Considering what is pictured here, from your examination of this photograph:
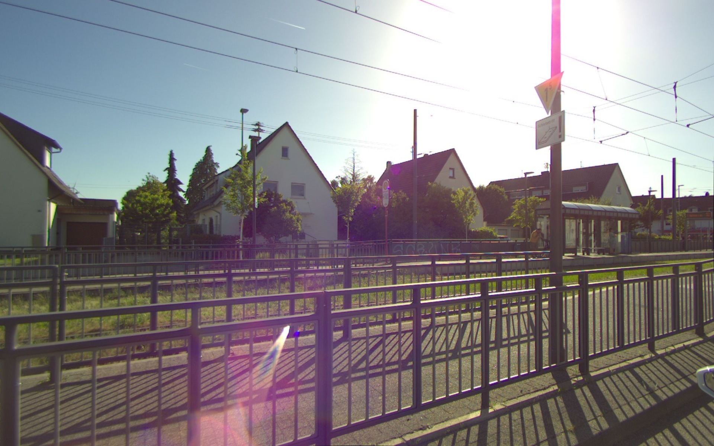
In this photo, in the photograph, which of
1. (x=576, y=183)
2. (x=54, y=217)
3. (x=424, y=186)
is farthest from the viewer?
(x=576, y=183)

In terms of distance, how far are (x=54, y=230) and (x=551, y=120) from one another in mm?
29559

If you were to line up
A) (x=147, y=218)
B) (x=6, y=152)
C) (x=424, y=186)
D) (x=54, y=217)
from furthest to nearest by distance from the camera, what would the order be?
1. (x=424, y=186)
2. (x=147, y=218)
3. (x=54, y=217)
4. (x=6, y=152)

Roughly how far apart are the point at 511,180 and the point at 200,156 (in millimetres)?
52940

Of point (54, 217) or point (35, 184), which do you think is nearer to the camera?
point (35, 184)

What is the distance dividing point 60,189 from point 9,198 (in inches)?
196

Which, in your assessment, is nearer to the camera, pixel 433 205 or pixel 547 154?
pixel 547 154

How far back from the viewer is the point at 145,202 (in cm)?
3093

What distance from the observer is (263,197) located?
19.7 meters

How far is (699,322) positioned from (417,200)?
90.3 ft

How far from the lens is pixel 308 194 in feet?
97.7

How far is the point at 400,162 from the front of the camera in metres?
44.3

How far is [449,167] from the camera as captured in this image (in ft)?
125

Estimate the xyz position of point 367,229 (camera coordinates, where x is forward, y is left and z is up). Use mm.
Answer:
(32811, -693, -316)

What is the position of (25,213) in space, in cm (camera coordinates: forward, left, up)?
(2091, 1906, 66)

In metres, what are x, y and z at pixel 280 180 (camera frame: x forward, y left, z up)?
(28.60, 6.17, 3.40)

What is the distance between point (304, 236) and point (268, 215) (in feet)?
21.6

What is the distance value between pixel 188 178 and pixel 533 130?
52.7m

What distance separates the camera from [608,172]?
179 feet

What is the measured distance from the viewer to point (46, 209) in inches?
849

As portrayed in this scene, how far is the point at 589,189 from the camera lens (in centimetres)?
5337

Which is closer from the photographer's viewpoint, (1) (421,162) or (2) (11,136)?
(2) (11,136)

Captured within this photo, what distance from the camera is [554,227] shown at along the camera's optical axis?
147 inches
